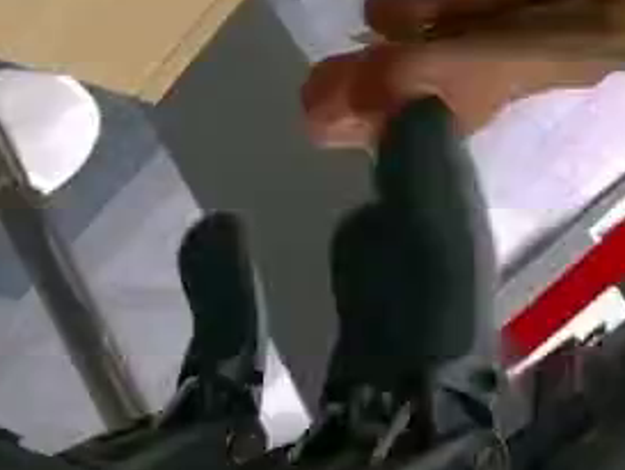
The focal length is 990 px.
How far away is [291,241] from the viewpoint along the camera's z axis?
1088 millimetres

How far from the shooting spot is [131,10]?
0.60 meters

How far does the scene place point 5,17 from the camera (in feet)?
1.84

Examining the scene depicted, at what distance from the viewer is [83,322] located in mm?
1526

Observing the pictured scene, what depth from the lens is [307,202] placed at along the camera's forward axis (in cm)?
108.9

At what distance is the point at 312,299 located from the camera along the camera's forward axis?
1056mm

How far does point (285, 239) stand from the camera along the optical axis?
109.4 cm

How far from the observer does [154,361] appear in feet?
8.29

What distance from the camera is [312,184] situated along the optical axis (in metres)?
1.09
